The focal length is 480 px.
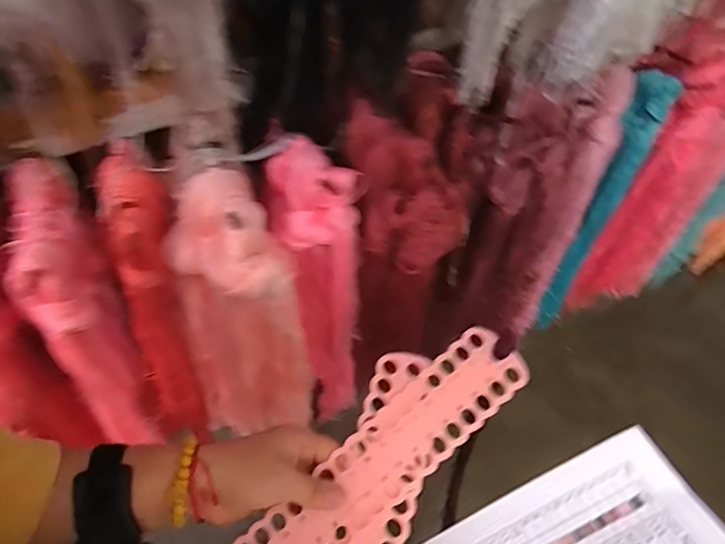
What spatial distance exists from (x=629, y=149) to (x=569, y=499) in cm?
58.9

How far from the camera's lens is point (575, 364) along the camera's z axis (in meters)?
1.595

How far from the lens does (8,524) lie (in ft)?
0.913

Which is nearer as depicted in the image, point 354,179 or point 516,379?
point 516,379

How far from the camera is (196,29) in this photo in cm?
40.3

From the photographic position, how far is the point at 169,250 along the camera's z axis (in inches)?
20.93

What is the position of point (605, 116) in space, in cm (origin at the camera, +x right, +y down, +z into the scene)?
(29.0, -18.8, 61.1)

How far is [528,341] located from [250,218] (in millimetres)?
1365

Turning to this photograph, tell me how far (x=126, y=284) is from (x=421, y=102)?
1.316 feet

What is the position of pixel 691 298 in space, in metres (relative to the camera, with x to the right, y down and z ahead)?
(1.112, 0.089, 1.754)

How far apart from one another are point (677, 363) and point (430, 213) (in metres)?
1.646

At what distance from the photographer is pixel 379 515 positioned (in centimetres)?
35.2

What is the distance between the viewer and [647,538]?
0.330 metres

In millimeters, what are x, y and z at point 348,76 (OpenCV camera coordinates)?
(-16, -209, 518)

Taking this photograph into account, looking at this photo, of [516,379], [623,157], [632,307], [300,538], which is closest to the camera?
[300,538]

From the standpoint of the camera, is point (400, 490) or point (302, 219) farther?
point (302, 219)

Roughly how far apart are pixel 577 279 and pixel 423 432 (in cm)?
74.7

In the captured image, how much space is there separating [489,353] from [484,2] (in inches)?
11.86

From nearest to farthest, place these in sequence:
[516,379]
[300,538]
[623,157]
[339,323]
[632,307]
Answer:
[300,538]
[516,379]
[339,323]
[623,157]
[632,307]

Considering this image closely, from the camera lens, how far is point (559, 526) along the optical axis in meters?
0.351

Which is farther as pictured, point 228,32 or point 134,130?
point 134,130

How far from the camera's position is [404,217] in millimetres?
525

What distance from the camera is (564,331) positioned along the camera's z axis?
1.615 meters
